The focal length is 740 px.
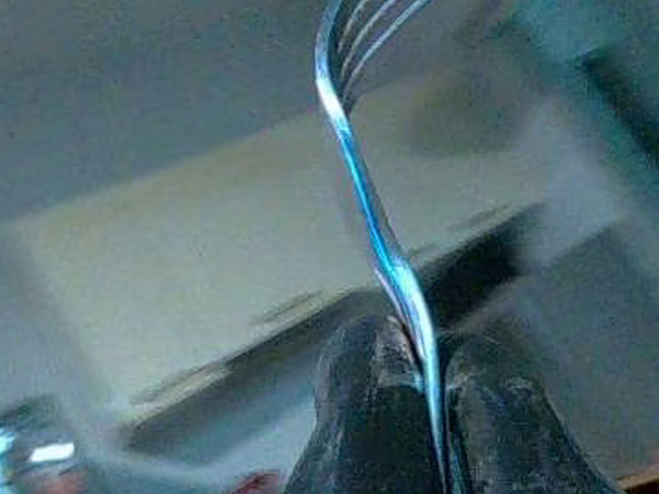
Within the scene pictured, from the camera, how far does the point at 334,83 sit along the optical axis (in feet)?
0.444

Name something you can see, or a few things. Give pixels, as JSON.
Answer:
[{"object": "fork", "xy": [361, 185]}]

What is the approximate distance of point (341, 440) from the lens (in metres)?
0.069

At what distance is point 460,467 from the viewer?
0.227 feet

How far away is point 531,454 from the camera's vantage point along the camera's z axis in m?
0.066

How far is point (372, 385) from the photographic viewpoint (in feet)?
0.249

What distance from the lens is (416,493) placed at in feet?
0.210
